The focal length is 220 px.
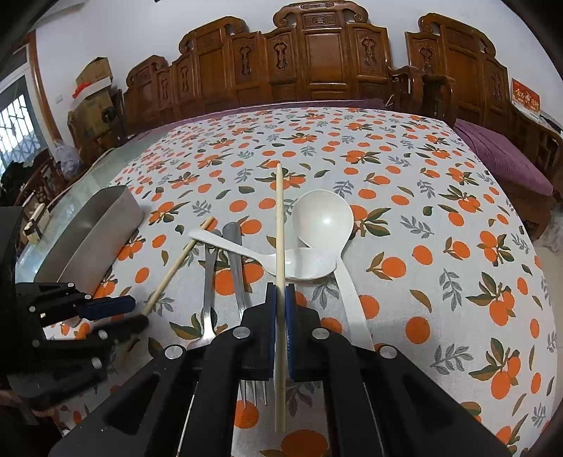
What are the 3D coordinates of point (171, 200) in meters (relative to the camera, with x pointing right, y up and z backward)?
(-0.159, 0.054, -0.288)

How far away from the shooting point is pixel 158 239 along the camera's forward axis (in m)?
0.23

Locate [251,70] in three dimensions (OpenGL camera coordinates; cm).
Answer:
(-16.9, 98.3, -98.9)

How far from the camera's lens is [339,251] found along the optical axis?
17.3 cm

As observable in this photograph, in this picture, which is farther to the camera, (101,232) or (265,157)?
(265,157)

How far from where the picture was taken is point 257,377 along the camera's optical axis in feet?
0.22

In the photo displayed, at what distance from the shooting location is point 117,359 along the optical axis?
0.438ft

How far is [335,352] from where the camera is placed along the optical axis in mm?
68

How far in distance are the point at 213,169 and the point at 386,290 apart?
0.987 ft

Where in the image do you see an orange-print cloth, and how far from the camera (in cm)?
(422, 211), 19.8 cm

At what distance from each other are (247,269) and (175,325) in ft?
0.27

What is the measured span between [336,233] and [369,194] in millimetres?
83

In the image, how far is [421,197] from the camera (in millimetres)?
212

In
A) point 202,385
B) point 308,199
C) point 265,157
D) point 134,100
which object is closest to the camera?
point 202,385

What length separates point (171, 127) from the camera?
1.20 m

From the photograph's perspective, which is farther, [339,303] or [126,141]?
[126,141]

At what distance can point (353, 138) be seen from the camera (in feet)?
1.10

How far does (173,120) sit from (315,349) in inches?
69.02

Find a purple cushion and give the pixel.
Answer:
(503, 165)
